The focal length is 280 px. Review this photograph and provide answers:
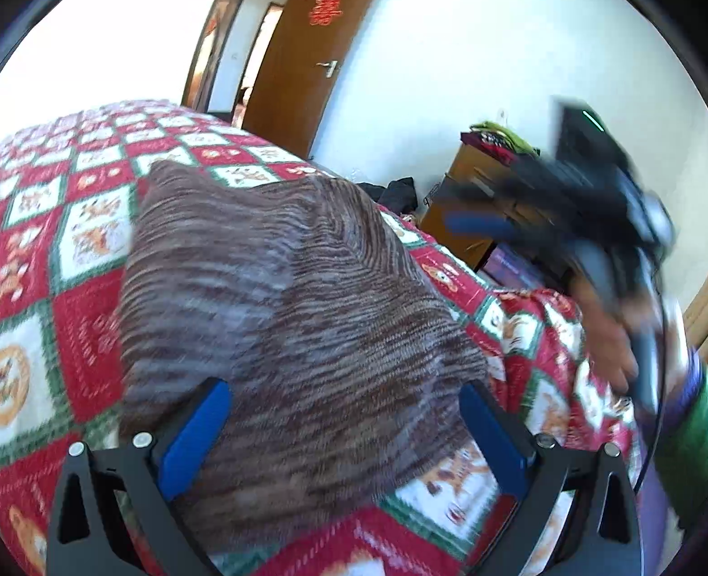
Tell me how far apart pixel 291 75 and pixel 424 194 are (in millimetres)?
1396

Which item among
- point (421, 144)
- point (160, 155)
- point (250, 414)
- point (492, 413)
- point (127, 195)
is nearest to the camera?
point (492, 413)

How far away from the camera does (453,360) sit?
17.5 centimetres

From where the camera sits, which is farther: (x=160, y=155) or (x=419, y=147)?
(x=419, y=147)

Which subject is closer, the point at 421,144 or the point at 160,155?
the point at 160,155

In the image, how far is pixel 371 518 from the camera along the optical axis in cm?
9.8

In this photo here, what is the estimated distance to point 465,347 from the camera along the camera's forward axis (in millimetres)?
186

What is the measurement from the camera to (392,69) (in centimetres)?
157.4

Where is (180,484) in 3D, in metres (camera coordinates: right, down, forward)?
(-0.052, 0.059, 0.056)

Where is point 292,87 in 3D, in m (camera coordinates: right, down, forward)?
(-0.461, -1.573, 1.708)

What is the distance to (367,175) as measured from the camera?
6.777 ft

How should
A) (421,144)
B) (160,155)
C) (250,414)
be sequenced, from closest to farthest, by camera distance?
(250,414) → (160,155) → (421,144)

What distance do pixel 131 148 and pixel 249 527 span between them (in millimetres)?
477

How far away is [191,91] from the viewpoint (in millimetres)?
1533

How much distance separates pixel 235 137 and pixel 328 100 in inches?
73.13

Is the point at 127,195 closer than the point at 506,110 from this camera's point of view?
Yes

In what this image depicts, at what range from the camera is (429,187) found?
172.4 centimetres

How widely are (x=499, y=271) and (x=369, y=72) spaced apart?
1765 mm

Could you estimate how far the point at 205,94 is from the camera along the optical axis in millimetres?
1624

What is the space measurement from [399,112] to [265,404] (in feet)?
6.86

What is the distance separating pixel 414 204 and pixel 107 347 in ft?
5.16

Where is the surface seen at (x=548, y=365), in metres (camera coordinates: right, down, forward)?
(0.193, 0.073, 0.216)

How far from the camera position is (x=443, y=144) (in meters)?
1.56
